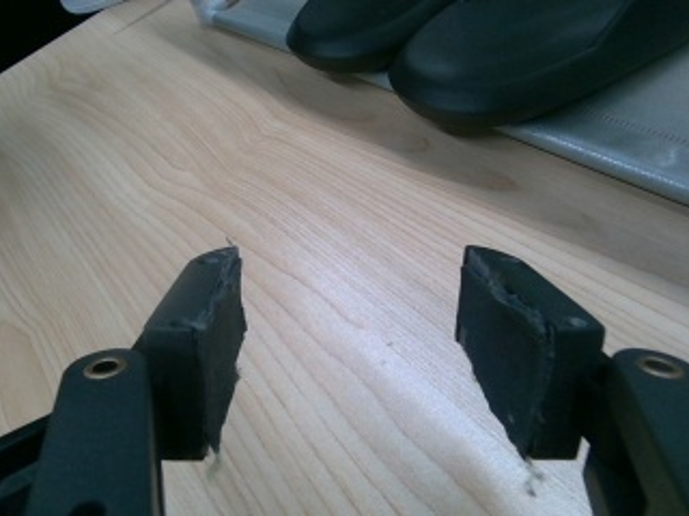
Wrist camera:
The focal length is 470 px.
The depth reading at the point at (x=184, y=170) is 10.9 in.
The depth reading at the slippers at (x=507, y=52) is 8.4 in.
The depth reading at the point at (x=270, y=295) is 8.2 in.
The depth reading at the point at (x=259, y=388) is 7.2 in.
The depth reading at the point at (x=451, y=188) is 8.8 in.
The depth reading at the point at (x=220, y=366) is 3.1 in.
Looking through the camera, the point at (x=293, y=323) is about 7.8 in away.
